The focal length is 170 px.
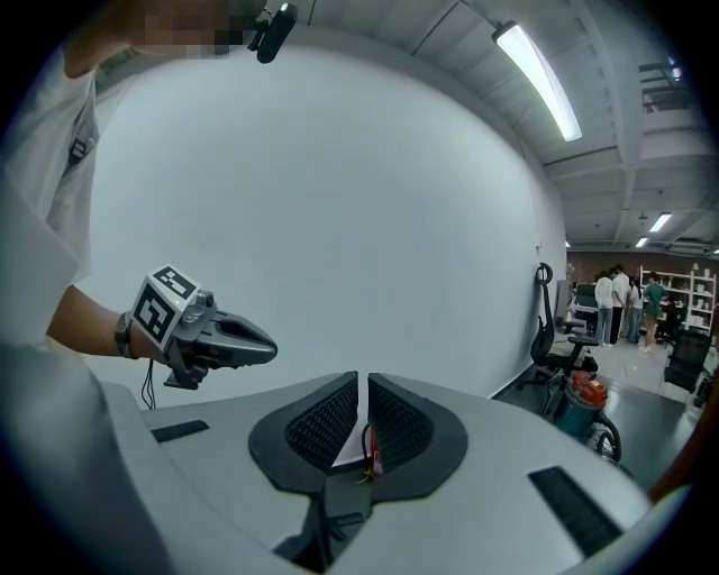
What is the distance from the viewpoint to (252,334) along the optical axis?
209 millimetres

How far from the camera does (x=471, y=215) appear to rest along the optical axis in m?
0.735

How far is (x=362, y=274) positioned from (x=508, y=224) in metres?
1.100

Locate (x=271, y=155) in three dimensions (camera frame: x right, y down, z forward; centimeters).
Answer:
(-28.9, -43.0, 42.2)

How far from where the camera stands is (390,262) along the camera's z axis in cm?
59.4

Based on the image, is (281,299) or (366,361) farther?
(366,361)

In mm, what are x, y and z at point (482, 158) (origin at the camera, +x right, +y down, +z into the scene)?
(759, -817, 766)

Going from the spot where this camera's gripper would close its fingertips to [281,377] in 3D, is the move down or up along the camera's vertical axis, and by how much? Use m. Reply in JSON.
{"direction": "down", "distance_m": 0.244}

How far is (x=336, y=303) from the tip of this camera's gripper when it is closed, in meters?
0.440

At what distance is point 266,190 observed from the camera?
1.424 ft

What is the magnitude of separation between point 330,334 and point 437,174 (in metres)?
0.813

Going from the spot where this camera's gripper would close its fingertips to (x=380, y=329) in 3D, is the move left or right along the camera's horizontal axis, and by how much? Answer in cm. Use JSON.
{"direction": "right", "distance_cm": 7.6}

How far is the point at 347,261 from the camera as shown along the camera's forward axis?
1.777 ft

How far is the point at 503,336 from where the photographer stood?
95.2cm

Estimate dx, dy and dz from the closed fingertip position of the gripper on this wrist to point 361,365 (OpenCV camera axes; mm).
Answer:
(7, 228, 485)

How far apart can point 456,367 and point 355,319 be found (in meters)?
0.655

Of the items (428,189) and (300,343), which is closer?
(300,343)

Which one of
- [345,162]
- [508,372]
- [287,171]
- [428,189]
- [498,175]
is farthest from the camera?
[508,372]

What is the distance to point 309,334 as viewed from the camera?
52.0 centimetres

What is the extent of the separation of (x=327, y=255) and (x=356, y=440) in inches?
32.00

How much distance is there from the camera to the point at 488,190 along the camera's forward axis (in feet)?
2.579

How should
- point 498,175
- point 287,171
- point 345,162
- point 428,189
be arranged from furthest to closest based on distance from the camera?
point 498,175, point 428,189, point 345,162, point 287,171

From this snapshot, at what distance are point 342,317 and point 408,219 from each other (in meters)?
0.437

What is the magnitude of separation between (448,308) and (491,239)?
51.6cm

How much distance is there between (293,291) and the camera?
19.36 inches

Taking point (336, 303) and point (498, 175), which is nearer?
point (336, 303)

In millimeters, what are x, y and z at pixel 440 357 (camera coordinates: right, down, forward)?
(380, 327, 732)
